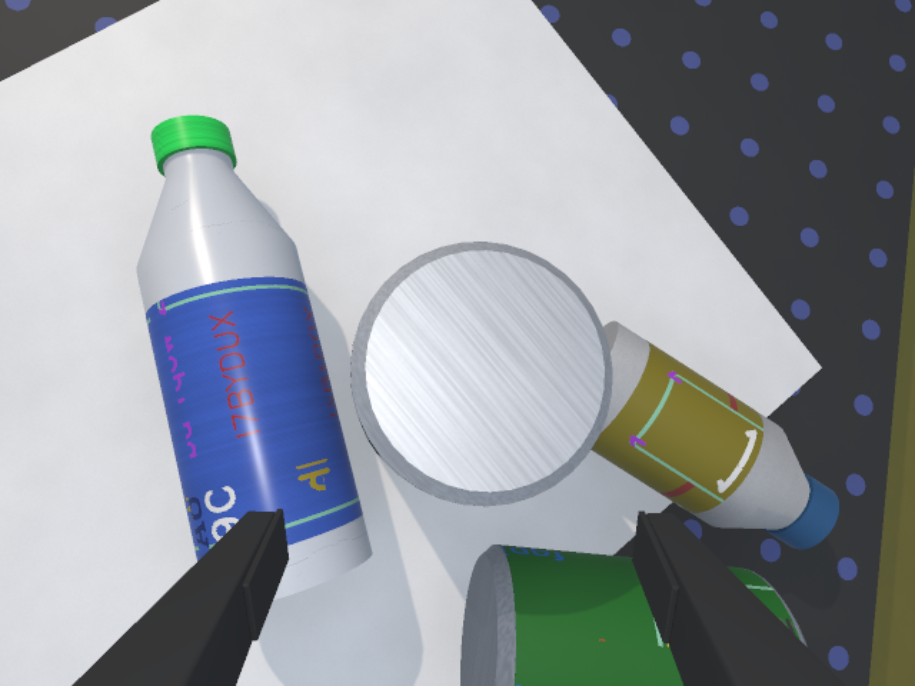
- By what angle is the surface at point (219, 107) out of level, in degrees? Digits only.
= 0
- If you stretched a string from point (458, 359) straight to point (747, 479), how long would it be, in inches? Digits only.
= 5.5
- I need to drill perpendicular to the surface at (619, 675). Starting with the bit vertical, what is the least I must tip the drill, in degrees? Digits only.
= 9
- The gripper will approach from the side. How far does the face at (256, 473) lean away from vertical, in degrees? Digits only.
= 89
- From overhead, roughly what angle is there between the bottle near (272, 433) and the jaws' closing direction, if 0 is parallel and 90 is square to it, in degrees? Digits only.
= 74
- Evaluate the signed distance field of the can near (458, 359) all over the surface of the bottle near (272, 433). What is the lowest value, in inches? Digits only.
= 0.3
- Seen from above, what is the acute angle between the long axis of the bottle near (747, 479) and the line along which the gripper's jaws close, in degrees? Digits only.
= 31
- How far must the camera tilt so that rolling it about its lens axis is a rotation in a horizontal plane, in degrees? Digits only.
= 13
